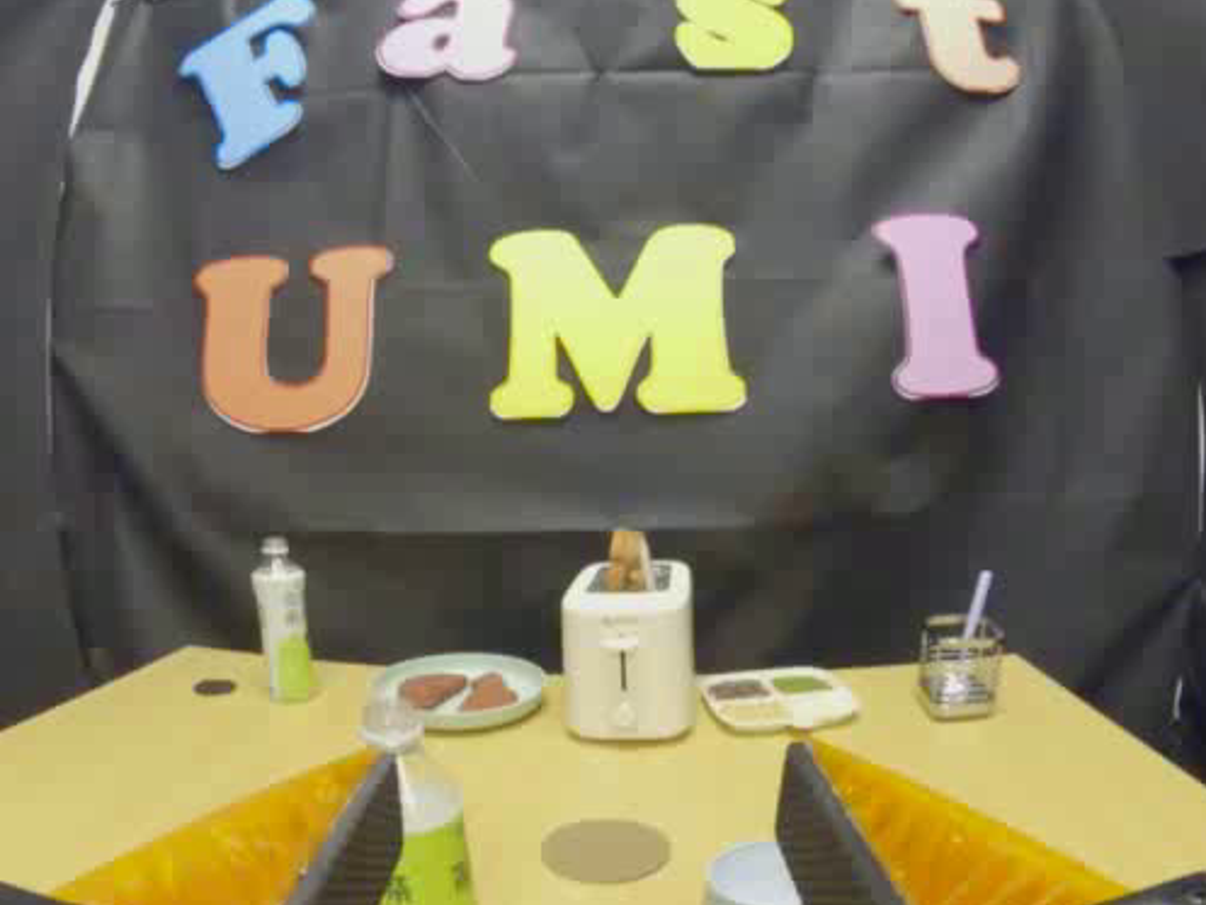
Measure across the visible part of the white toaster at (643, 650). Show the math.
True span ≈ 12.4 cm
Opposite edges: (563, 653), (692, 649)
Apparent span = sqrt((692 - 563)^2 + (653 - 649)^2) = 129 px
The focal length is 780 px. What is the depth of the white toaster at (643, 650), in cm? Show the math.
Distance from the camera = focal length * true span / apparent span = 780 * 12.4 / 129 = 75.0 cm
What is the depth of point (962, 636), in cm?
75.3
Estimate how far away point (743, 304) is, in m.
1.057
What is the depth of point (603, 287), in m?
1.073
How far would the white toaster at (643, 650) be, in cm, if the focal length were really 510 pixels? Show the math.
Distance from the camera = focal length * true span / apparent span = 510 * 12.4 / 129 = 49.0 cm
